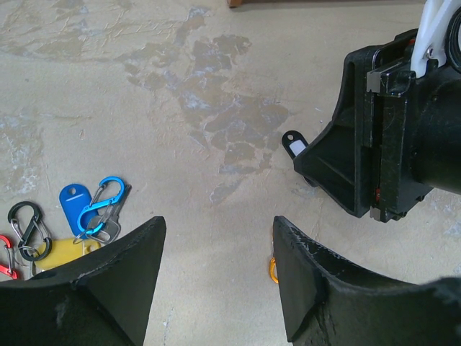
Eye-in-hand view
Q: what side of the gripper is the blue tag seen at 73,202 on, horizontally speaking, in this image?
A: left
Q: Is the blue carabiner seen at 99,205 at a distance of at most 30 cm from the gripper's fingertips, in a straight line? (Y/N)
A: Y
